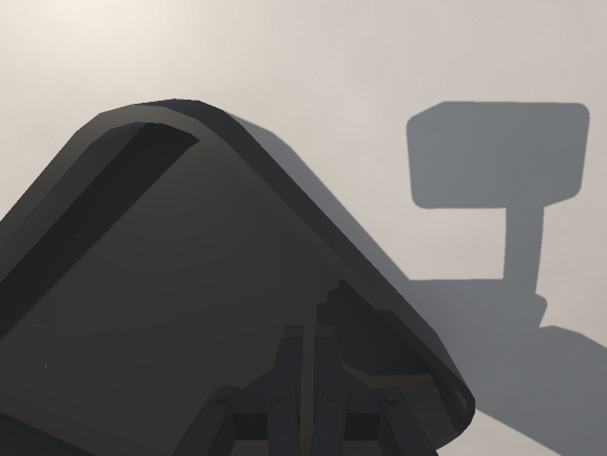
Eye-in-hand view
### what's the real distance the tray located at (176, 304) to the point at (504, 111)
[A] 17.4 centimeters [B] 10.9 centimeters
A

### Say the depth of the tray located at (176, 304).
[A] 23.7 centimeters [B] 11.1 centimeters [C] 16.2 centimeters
C

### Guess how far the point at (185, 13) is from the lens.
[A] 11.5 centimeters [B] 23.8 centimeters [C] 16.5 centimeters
A

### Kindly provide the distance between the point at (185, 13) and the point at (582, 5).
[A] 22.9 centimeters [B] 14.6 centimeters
B

